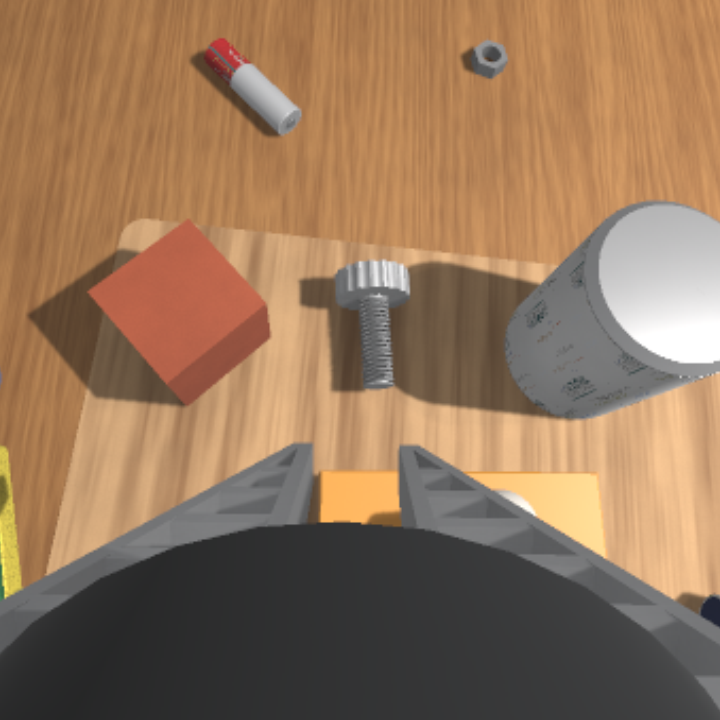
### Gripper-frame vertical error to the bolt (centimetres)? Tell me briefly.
I'd say 1.0 cm up.

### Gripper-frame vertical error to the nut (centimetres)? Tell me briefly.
I'd say 15.3 cm up.

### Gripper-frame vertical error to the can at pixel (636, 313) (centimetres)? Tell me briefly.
I'd say 1.5 cm up.

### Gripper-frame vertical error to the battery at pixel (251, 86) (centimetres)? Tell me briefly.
I'd say 12.5 cm up.

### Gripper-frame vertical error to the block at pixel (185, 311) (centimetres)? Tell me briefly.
I'd say 1.0 cm up.

